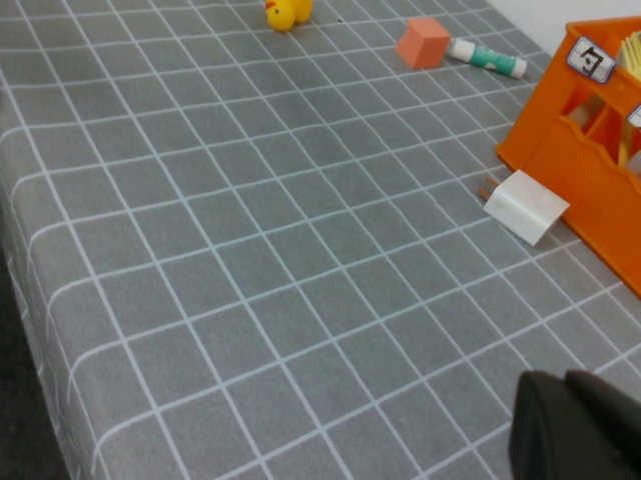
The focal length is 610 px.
Please work out how wide the white plug block @ (522, 204) is. In mm, please. Use a full sentence.
=> The true width of the white plug block @ (522, 204) is 53 millimetres.
Say the depth of the white plug block @ (522, 204). In mm, please. Use a full sentence.
=> The white plug block @ (522, 204) has a depth from the camera of 499 millimetres.
